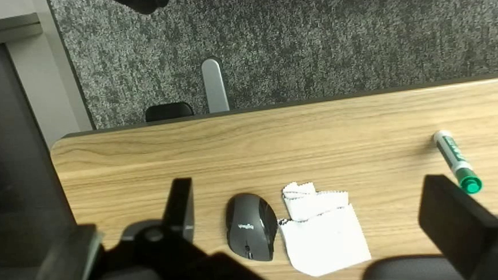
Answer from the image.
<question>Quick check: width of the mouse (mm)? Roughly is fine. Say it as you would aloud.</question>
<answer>sixty-nine millimetres</answer>
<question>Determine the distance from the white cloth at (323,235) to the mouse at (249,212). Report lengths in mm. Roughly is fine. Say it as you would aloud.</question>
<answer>one hundred five millimetres</answer>
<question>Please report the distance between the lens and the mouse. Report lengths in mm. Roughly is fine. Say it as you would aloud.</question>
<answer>five hundred fifty-five millimetres</answer>
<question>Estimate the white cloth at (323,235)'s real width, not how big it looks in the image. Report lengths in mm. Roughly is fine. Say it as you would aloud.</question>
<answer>one hundred one millimetres</answer>
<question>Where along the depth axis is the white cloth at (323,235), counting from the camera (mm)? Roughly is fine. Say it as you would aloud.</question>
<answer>five hundred sixty-four millimetres</answer>
